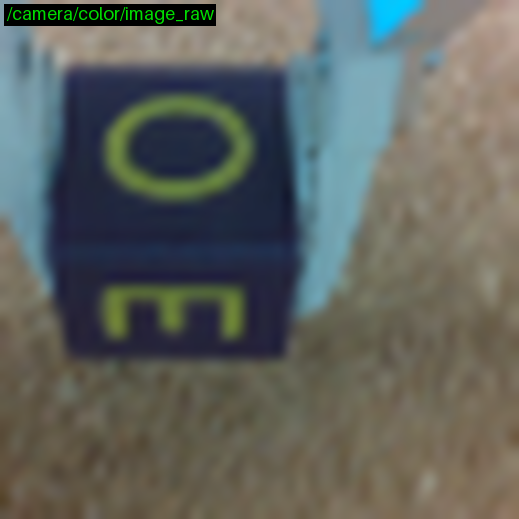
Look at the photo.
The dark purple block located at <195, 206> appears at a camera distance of 0.164 meters.
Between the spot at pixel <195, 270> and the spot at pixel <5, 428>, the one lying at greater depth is the spot at pixel <5, 428>.
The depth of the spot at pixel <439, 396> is 0.232 meters.
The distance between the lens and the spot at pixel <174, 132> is 0.170 meters.
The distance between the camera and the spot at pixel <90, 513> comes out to 0.219 meters.
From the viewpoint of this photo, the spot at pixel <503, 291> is 0.244 meters away.
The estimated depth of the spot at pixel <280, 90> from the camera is 0.174 meters.
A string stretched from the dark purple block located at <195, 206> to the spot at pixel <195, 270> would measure 0.009 meters.
